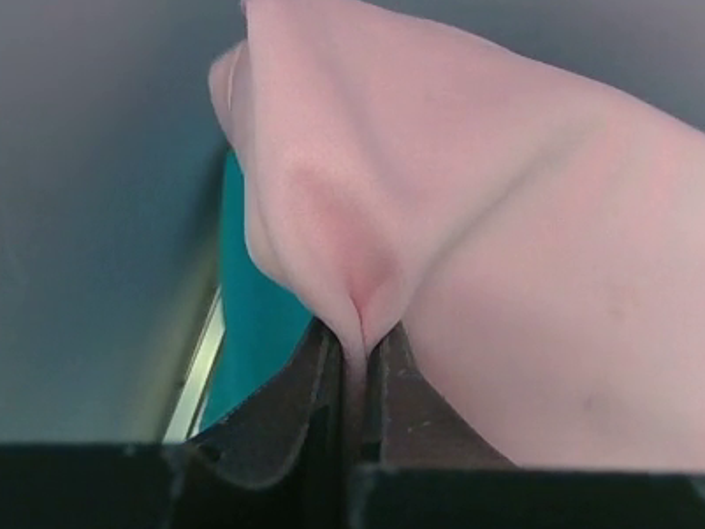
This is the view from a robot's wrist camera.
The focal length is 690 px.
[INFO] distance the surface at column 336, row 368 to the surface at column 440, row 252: 7.2cm
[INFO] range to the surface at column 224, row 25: 27.4cm
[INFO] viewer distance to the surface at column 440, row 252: 17.6cm
